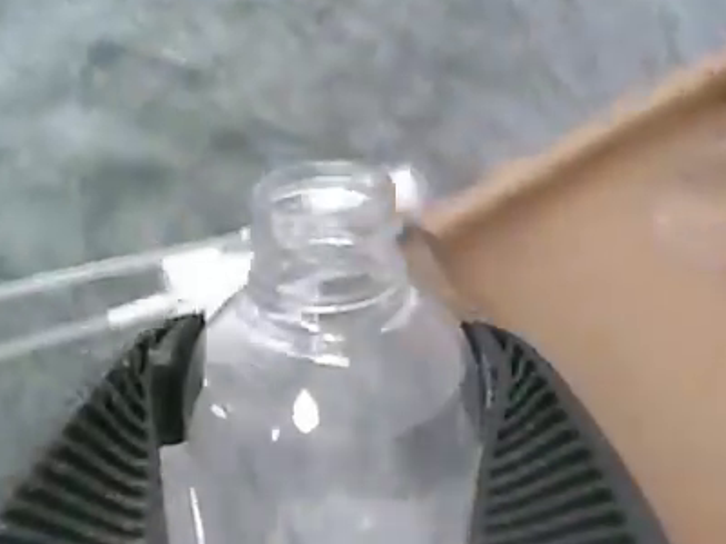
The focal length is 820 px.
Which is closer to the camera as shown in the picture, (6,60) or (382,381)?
(382,381)

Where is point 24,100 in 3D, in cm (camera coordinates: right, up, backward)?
(-9.9, 5.0, -23.8)

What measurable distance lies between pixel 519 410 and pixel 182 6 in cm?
19.4

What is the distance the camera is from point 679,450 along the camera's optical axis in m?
0.266

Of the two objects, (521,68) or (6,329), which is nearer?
(6,329)

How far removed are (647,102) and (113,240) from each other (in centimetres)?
15.8

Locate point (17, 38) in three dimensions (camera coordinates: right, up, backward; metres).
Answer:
(-0.102, 0.069, -0.240)

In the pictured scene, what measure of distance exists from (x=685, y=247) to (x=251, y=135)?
0.153 m

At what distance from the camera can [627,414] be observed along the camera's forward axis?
0.264 meters

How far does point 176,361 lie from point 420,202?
0.499ft

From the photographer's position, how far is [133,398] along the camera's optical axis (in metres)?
0.109

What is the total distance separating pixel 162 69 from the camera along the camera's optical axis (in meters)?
0.249

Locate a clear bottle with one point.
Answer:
[314, 412]

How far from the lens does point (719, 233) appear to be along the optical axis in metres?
0.287

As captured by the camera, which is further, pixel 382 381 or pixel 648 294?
pixel 648 294

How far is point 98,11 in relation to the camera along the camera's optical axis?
24.7 centimetres

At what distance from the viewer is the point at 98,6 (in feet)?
0.812

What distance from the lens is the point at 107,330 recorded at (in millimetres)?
231
